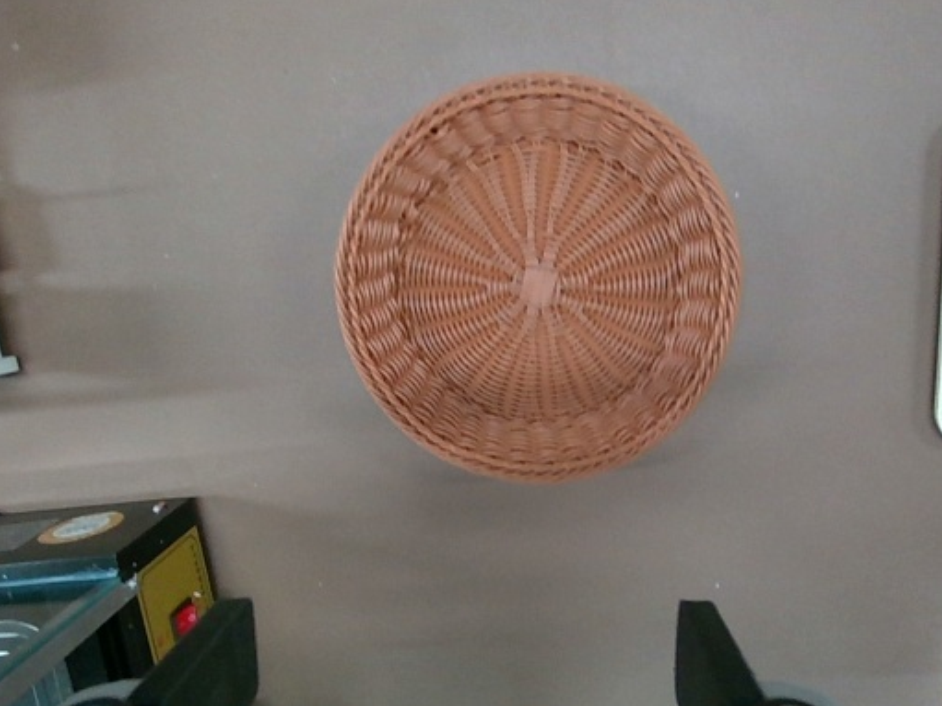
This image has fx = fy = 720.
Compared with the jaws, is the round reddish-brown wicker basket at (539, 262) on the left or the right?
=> Right, as far as I can tell.
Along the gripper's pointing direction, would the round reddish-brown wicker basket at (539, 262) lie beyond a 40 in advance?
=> no
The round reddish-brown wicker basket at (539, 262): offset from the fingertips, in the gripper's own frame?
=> Go 1.0 in right, 3.1 in up and 16.1 in forward.
